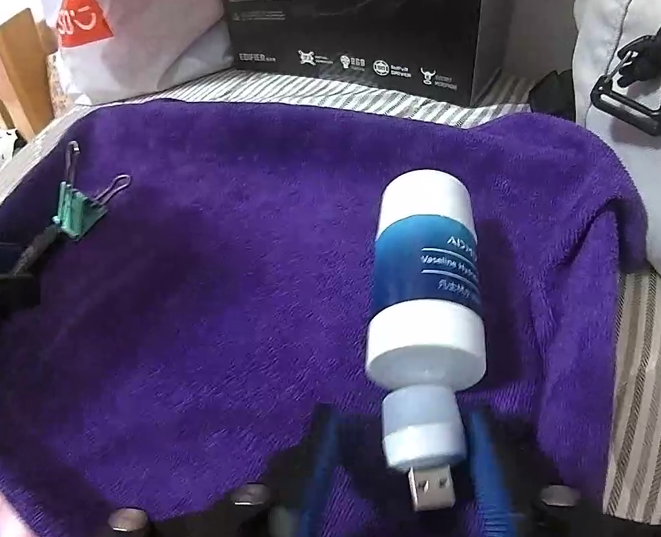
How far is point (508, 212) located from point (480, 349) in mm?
78

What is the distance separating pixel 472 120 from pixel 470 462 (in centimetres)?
21.2

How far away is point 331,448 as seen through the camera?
10.0cm

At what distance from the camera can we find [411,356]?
0.356ft

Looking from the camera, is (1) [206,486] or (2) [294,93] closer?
(1) [206,486]

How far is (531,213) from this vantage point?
153mm

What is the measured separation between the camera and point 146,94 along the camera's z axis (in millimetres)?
343

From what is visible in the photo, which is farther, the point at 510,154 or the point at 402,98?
the point at 402,98

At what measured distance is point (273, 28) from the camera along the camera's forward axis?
28.3 centimetres

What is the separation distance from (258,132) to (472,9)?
14.1 cm

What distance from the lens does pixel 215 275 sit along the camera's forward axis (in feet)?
0.58

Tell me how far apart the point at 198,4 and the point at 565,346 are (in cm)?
35.6

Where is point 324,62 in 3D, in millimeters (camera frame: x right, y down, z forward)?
(-10, -154, 285)

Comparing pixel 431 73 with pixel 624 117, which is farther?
pixel 431 73

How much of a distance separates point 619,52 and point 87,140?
311mm

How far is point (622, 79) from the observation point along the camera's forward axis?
11.7cm

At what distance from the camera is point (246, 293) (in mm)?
168

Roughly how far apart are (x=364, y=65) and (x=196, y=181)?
0.14 metres

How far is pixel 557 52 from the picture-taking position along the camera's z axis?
0.25 m

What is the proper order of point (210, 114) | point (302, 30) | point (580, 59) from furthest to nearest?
point (302, 30), point (210, 114), point (580, 59)

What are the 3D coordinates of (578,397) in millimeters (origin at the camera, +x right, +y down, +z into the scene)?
(67, 35, 95)

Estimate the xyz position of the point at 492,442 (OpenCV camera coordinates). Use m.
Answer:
(0.039, 0.043, 0.090)

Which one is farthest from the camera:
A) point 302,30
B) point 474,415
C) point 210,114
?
point 302,30
